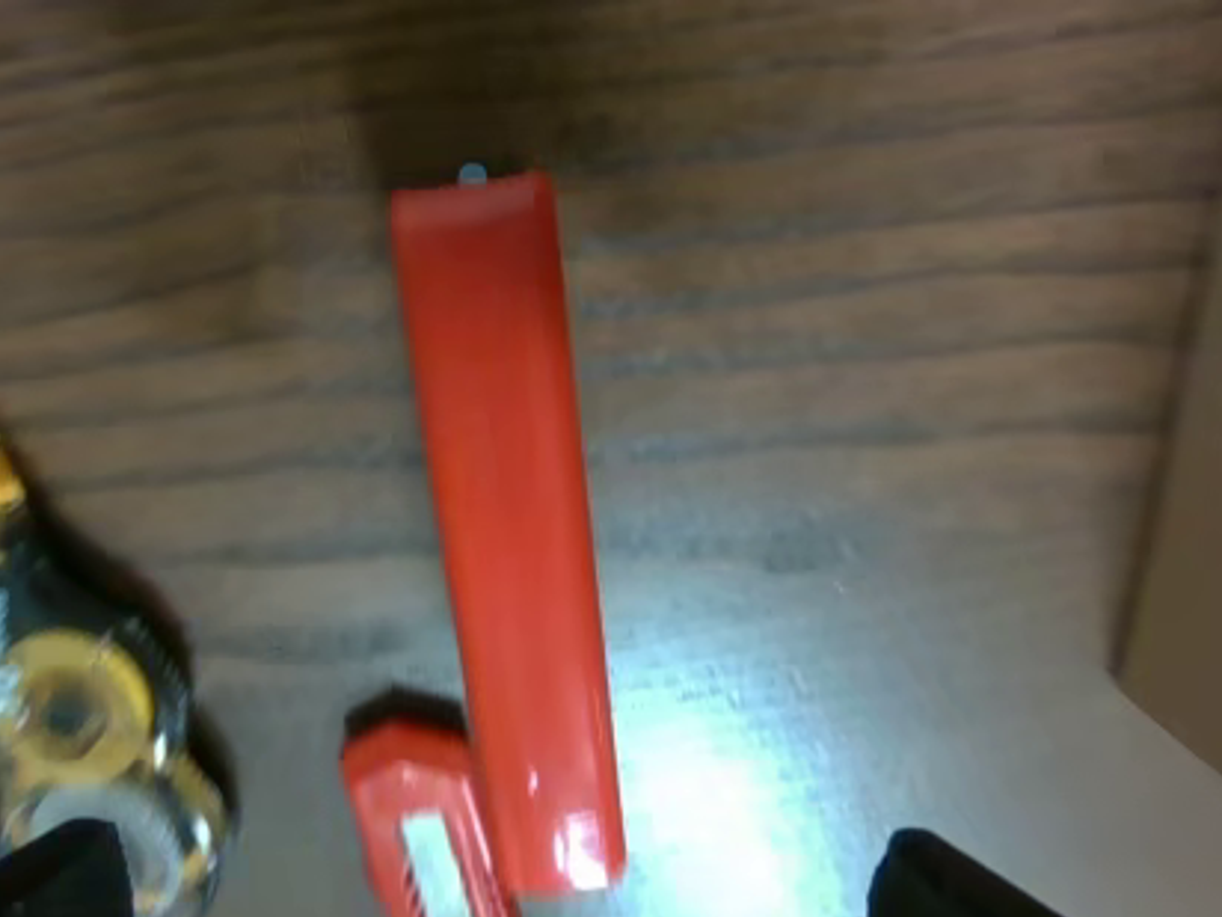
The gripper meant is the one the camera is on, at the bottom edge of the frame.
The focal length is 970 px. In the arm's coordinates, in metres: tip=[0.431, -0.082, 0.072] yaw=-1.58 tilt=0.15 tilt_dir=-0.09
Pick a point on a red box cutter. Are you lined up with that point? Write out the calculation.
Red box cutter: pixel (490, 817)
Going straight down, the gripper lands at: (485, 690)
Offset right in the image ~ 0.001 m
Offset up in the image ~ -0.021 m
Image right, in the arm's axes = (cos(yaw), sin(yaw)) = (cos(-1.58), sin(-1.58)) = (-0.009, -1.000)
Image up, in the arm's axes = (-sin(yaw), cos(yaw)) = (1.000, -0.009)
Move = offset right * image right + offset up * image up = 0.001 * (-0.009, -1.000) + (-0.021) * (1.000, -0.009) = (-0.021, -0.001) m
Goal = tip + move = (0.431, -0.082) + (-0.021, -0.001) = (0.410, -0.083) m
Length of the move = sqrt((-0.021)**2 + (-0.001)**2) = 0.021 m
Lined up (within 0.02 m)? 0.021 >= 0.02, so no
